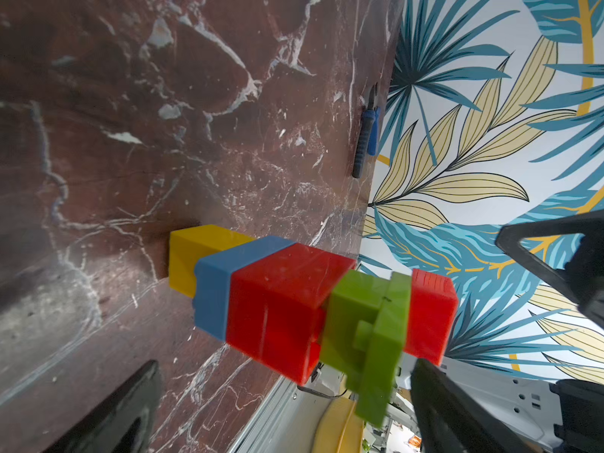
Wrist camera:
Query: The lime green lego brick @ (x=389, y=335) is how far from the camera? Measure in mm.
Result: 80 mm.
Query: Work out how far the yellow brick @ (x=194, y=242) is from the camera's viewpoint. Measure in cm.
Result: 13.7 cm.
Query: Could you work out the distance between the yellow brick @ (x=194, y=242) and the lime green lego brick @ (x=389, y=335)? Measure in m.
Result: 0.103 m.
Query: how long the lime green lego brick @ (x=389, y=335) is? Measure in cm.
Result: 6.2 cm.
